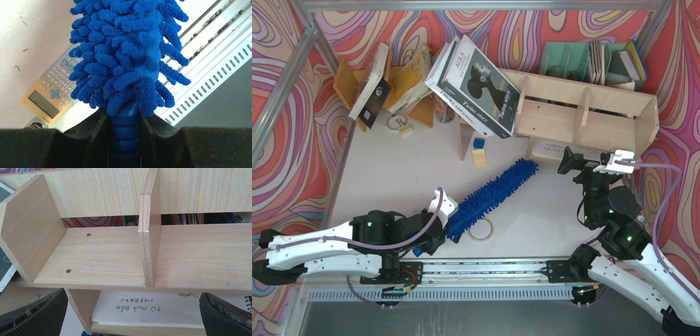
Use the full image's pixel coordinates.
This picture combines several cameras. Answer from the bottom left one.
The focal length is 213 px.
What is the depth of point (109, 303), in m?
0.415
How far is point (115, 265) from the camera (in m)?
0.322
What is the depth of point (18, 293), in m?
0.552
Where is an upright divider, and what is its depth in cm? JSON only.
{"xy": [147, 225], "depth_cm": 22.2}
